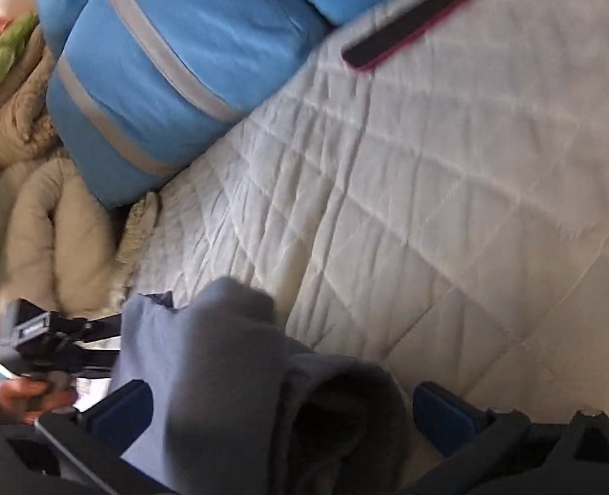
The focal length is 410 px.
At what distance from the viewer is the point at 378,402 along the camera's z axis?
0.139 metres

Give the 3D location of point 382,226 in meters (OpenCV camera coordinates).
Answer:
(0.044, -0.012, 0.229)

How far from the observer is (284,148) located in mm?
370

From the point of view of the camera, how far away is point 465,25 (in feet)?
0.850

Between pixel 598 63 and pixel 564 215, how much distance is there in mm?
91

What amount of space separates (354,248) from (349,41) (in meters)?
0.256

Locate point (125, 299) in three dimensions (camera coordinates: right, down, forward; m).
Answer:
(-0.291, 0.080, 0.623)

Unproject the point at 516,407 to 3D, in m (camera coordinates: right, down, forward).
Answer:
(0.072, 0.052, 0.118)

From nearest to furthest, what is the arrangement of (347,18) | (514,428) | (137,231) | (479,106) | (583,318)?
(514,428), (583,318), (479,106), (347,18), (137,231)

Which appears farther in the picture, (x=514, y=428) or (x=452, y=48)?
(x=452, y=48)

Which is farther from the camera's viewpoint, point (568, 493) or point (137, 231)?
point (137, 231)

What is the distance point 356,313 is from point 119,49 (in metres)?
0.564

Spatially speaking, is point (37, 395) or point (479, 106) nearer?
point (479, 106)

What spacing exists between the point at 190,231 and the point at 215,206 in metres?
0.064

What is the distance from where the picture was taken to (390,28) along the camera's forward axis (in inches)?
12.93

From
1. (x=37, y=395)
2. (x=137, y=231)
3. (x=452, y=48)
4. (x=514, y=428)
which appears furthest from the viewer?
(x=137, y=231)

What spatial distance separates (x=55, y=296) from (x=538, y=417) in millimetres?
833

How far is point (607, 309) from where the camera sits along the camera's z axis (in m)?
0.108

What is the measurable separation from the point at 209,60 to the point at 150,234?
32.9 cm

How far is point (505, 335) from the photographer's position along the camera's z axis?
0.447ft

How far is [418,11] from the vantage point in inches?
12.04

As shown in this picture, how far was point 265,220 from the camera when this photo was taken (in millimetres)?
338

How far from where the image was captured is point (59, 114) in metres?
0.695
